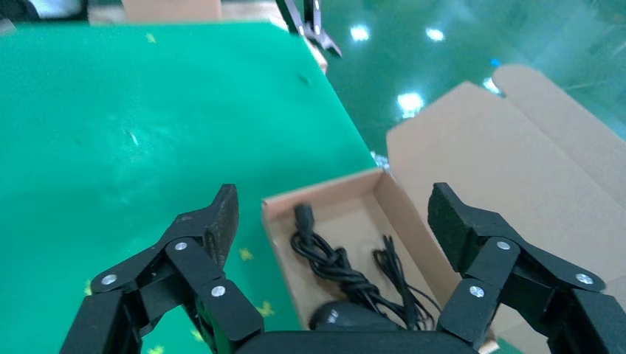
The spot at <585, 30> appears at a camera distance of 101.7 inches.
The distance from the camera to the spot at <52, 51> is 20.9 inches.
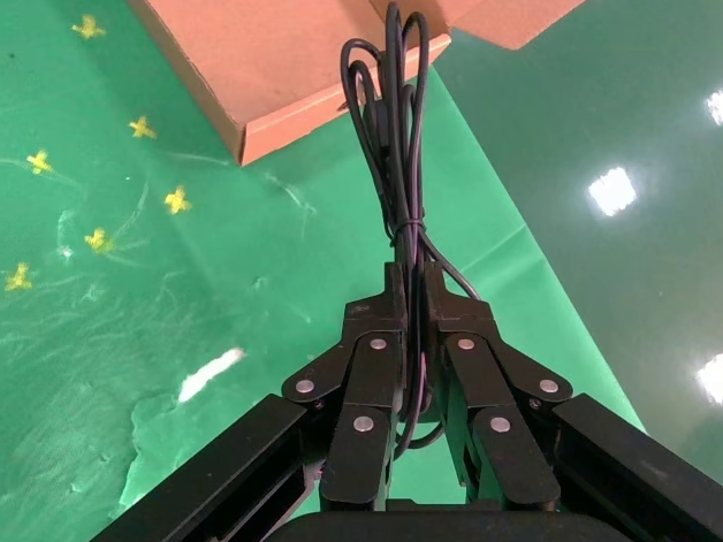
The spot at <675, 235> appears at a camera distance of 21.5 inches.
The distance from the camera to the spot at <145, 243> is 12.9 inches.
